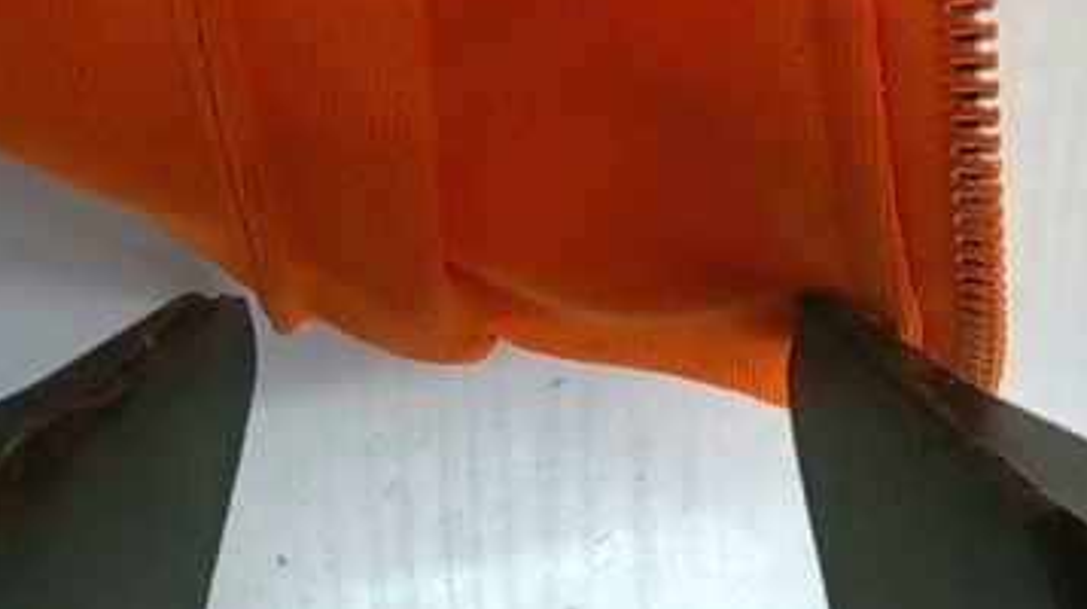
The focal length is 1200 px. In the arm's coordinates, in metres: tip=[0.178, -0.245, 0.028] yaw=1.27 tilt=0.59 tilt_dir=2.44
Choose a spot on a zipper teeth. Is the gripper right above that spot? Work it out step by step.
Zipper teeth: pixel (969, 59)
Where the gripper would land: (513, 321)
Gap right in the picture ~ 0.042 m
Gap up in the picture ~ 0.037 m
Picture right, in the arm's axes = (cos(yaw), sin(yaw)) = (cos(1.27), sin(1.27)) = (0.296, 0.955)
Picture up, in the arm's axes = (-sin(yaw), cos(yaw)) = (-0.955, 0.296)
Move = gap right * picture right + gap up * picture up = 0.042 * (0.296, 0.955) + 0.037 * (-0.955, 0.296) = (-0.023, 0.051) m
New position = tip + move = (0.178, -0.245) + (-0.023, 0.051) = (0.155, -0.194) m
Distance to move = sqrt((-0.023)**2 + 0.051**2) = 0.056 m
Lined up (within 0.02 m)? 0.056 >= 0.02, so no
